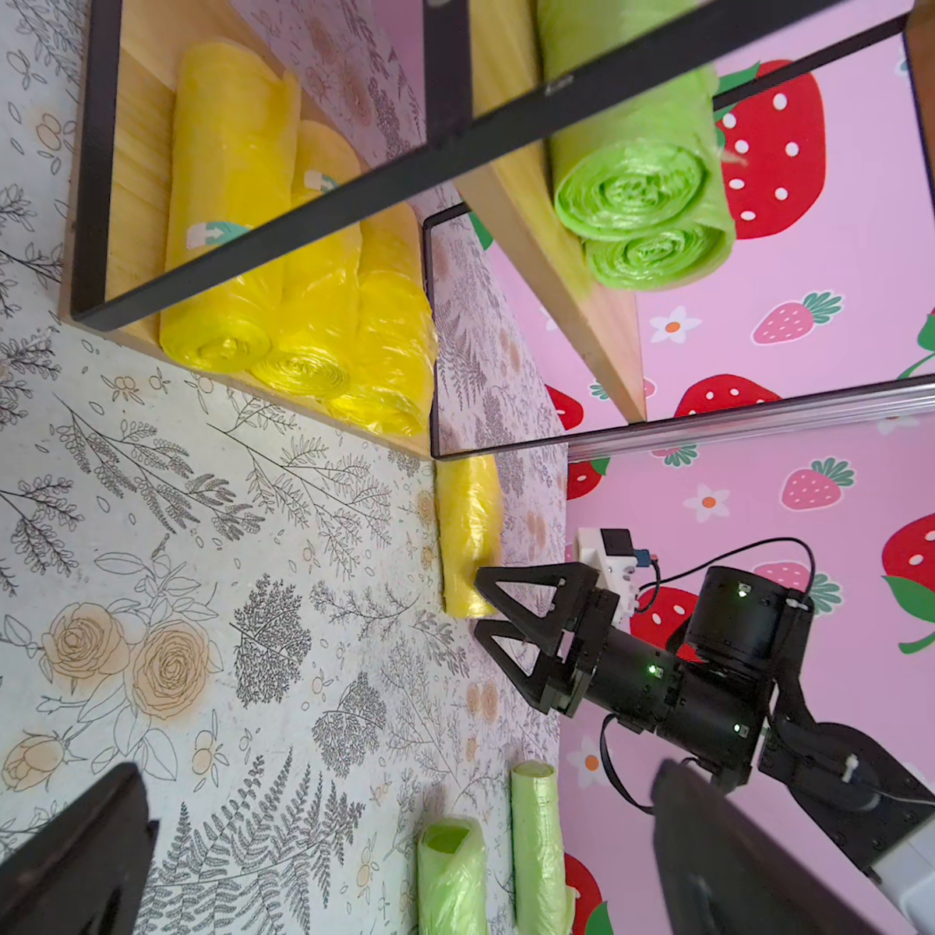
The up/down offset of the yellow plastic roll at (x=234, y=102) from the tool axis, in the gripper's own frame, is 12.4cm up.
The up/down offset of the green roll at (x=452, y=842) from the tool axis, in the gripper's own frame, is 28.8cm down.
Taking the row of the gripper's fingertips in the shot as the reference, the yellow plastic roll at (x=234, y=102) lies above it.
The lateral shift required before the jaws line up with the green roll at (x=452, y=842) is 3.0cm right.
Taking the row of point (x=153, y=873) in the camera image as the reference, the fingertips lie above it.
